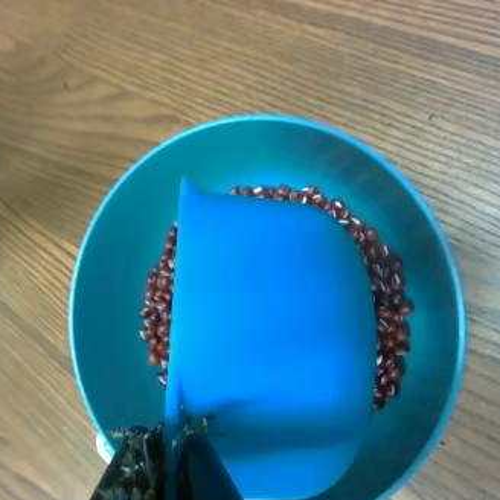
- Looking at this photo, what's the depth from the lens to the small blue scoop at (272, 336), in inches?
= 3.9
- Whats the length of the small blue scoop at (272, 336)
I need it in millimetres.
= 69
